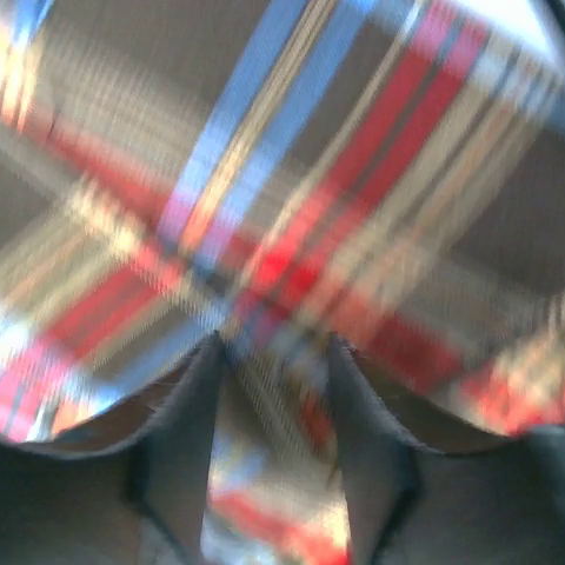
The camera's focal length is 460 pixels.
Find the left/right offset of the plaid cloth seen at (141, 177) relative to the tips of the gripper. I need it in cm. Left: 3.6 centimeters.
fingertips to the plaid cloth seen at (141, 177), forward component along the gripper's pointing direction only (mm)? About 24 millimeters.
